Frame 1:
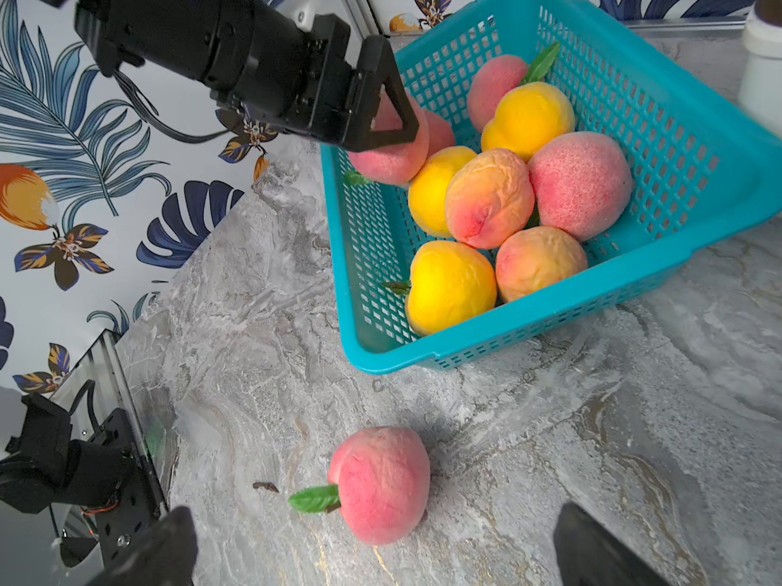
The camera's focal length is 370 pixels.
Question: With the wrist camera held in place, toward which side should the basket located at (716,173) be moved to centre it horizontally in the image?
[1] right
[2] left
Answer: 2

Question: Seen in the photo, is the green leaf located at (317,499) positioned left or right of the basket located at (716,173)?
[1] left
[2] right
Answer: 1

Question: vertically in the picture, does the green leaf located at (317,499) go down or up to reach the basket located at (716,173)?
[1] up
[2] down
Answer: 1

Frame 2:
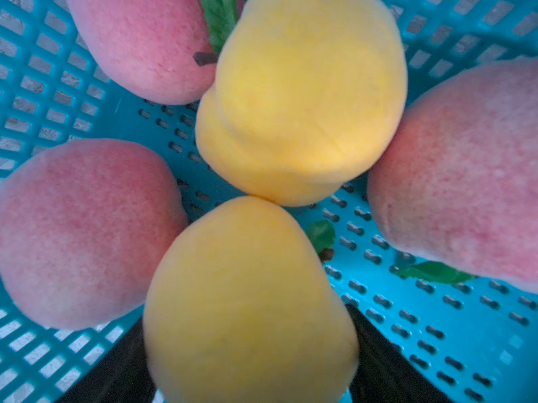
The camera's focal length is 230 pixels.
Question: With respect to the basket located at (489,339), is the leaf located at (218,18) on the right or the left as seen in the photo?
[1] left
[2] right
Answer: 1

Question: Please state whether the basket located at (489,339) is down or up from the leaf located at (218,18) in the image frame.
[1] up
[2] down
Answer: 2

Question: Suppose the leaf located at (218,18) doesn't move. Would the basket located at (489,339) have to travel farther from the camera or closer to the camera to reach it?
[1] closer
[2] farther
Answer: 1

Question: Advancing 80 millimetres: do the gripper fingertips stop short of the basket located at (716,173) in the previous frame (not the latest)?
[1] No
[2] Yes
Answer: 2

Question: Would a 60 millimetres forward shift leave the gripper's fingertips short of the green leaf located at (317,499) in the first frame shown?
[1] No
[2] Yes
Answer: 2

